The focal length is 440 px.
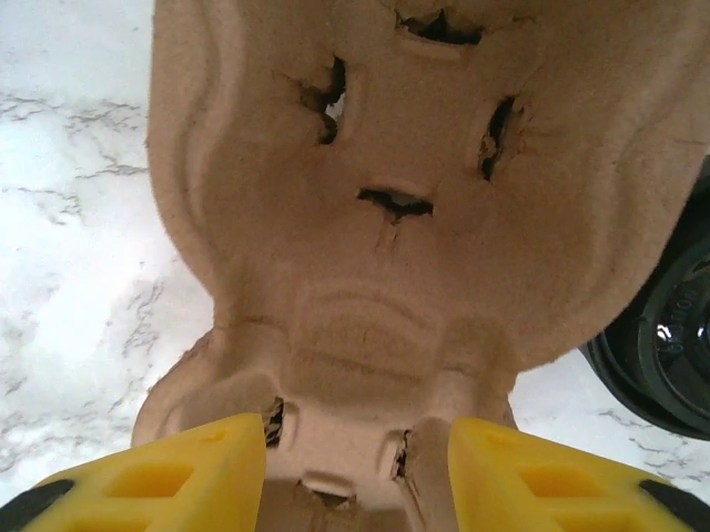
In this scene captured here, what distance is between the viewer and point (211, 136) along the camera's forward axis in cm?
9.4

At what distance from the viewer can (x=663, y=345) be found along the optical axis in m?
0.13

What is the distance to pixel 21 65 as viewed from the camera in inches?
6.75

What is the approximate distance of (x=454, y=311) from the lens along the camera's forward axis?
10.0cm

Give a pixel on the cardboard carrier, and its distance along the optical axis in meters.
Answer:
(377,221), 0.118 meters

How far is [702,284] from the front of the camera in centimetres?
12.1

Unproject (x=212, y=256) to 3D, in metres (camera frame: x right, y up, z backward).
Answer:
(-0.033, 0.003, -0.101)

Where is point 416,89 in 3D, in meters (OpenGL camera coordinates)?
(0.017, 0.051, -0.124)

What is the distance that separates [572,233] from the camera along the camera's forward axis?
9.5 centimetres

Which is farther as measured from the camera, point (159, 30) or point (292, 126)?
point (292, 126)

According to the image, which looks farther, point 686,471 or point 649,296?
point 686,471

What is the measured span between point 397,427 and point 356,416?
0.037 feet

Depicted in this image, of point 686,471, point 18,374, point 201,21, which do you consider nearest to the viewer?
point 201,21

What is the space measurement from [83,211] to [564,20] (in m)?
0.19

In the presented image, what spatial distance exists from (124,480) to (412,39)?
0.391 feet

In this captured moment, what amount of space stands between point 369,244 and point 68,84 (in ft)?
0.48

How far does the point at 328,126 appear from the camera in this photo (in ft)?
0.40

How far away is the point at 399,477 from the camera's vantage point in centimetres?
14.8
